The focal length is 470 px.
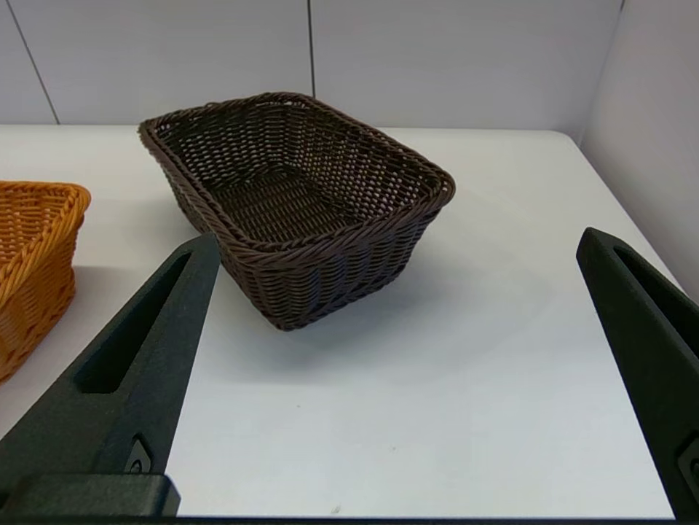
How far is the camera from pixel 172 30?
1.984 ft

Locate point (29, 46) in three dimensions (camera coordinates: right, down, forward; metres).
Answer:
(-0.428, -0.289, 0.631)

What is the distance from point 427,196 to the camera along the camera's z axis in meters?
0.347

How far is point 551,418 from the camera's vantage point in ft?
0.983

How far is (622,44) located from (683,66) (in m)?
0.138

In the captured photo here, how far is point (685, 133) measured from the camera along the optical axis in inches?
16.84

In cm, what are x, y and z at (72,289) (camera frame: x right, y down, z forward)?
(-23.3, 2.3, 39.5)

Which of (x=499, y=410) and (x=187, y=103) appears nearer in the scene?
(x=499, y=410)

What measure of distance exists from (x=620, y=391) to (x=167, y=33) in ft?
2.096

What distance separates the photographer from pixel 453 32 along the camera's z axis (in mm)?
581

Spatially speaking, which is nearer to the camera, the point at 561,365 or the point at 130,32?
the point at 561,365

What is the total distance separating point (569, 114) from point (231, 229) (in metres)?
0.528

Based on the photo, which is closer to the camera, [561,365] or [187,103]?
[561,365]

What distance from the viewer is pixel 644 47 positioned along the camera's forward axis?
50.5cm

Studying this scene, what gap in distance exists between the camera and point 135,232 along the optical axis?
47.6cm

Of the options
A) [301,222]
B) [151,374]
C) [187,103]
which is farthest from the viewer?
[187,103]

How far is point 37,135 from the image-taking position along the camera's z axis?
668 millimetres

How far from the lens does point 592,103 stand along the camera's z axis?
2.039ft

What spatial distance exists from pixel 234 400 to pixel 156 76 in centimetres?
51.3

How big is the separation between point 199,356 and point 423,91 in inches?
18.22

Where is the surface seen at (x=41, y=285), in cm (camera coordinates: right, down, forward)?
(-22.2, 1.7, 33.8)

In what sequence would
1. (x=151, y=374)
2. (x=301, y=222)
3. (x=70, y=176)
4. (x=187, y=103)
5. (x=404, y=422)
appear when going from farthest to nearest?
(x=187, y=103)
(x=70, y=176)
(x=301, y=222)
(x=404, y=422)
(x=151, y=374)

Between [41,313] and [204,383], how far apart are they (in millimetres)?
137
